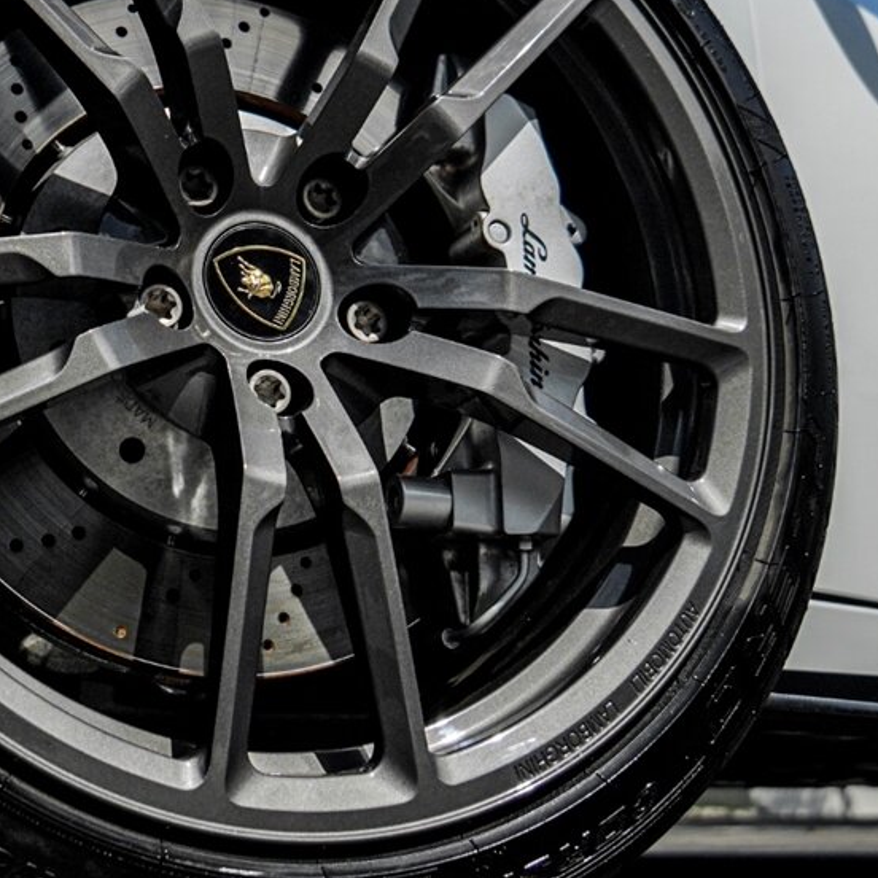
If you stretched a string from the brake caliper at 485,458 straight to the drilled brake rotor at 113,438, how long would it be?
0.23m

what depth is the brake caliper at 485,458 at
1.63m

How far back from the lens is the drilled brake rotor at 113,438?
1.51m

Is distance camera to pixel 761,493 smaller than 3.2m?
Yes

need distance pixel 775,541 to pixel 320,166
0.35m

